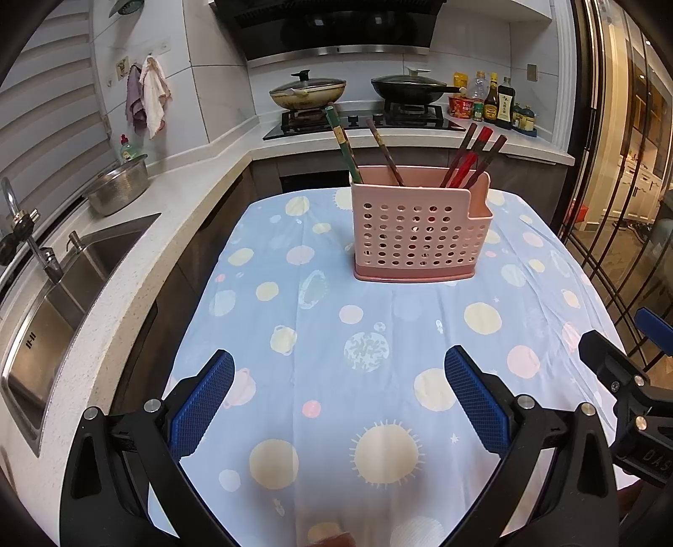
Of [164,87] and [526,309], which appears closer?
[526,309]

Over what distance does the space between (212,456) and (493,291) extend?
0.415 metres

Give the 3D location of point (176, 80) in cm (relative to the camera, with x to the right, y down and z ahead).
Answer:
(-53.5, -64.0, 55.2)

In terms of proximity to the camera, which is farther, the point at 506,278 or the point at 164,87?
the point at 164,87

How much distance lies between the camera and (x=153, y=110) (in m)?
0.565

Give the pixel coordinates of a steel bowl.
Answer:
[117,189]

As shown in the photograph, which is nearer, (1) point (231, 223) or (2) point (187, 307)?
(2) point (187, 307)

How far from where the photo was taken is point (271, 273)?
0.388m

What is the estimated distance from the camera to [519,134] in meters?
0.855

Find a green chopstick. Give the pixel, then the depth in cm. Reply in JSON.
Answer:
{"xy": [344, 145], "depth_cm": 22.5}

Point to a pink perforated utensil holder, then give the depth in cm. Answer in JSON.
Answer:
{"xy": [420, 227], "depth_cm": 29.4}

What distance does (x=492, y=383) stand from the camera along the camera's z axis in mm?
76

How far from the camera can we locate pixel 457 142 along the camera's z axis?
2.377 feet

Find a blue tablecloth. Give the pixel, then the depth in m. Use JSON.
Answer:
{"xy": [336, 336], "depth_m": 0.302}

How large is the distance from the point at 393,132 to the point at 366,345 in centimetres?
74.2

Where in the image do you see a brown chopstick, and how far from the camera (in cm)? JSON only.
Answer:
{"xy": [385, 152], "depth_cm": 29.2}

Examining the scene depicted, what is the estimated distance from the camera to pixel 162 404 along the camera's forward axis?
0.064 meters

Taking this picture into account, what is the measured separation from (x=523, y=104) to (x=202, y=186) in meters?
1.424

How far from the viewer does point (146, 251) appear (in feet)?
1.238

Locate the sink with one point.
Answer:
(63,286)

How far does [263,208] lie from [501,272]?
47.9 centimetres

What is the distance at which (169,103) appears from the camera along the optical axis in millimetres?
605

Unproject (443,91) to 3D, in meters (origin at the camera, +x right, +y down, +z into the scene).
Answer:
(0.371, -0.630, 0.682)
